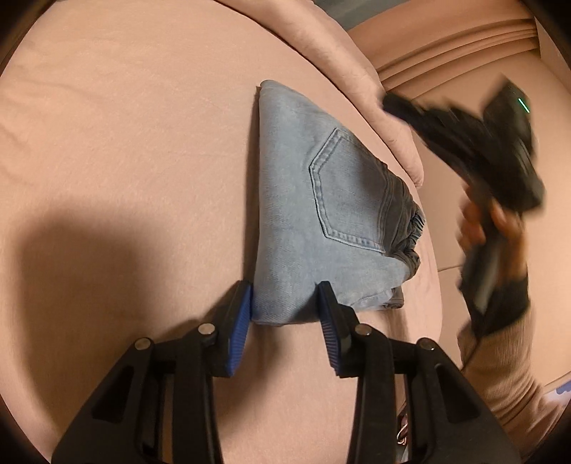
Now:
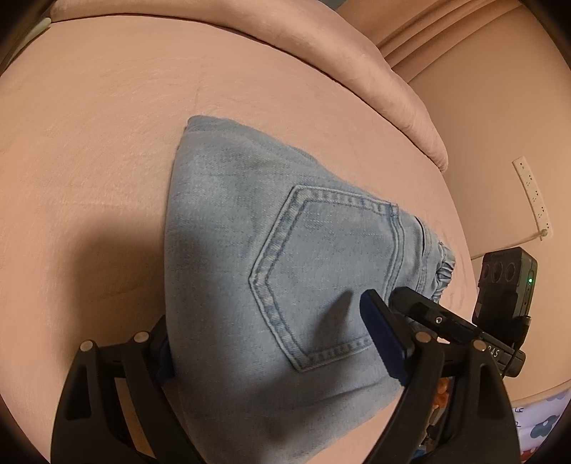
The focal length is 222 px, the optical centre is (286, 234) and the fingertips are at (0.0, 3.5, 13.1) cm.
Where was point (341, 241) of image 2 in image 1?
[359, 166]
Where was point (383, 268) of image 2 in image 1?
[380, 198]
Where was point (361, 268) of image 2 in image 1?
[369, 190]
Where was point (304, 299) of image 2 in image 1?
[336, 193]
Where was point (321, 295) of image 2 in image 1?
[346, 194]
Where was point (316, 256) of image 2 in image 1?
[345, 170]
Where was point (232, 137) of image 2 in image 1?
[299, 94]
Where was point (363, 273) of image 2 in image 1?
[370, 195]
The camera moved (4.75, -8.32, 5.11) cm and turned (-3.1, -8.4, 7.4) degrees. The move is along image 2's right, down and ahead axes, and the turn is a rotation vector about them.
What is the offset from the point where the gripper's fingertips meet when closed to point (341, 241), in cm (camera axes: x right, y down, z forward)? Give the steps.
In image 1: (359, 166)
Lens distortion: too large to triangulate
Depth by eye ≈ 12.5 cm
Right of the camera = (x - centre x) * depth / focal length = (341 - 286) * 12.5 / 222 = 3.1 cm
Down from the camera = (y - centre y) * depth / focal length = (241 - 234) * 12.5 / 222 = 0.4 cm
From the fingertips = (right, down, depth) - fingertips = (3.1, 0.4, 12.5) - (0.0, 3.5, 13.1) = (3.1, -3.1, -0.6) cm
Would the fingertips close on that exact spot? no
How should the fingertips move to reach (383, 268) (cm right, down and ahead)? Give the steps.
In image 1: (380, 198)
Lens distortion: too large to triangulate
Depth by eye ≈ 14.1 cm
Right of the camera ≈ 6.7 cm
Down from the camera ≈ 2.3 cm
From the fingertips = (right, down, depth) - fingertips = (6.7, 2.3, 14.1) - (0.0, 3.5, 13.1) = (6.7, -1.2, 1.0) cm
Would the fingertips close on that exact spot? no
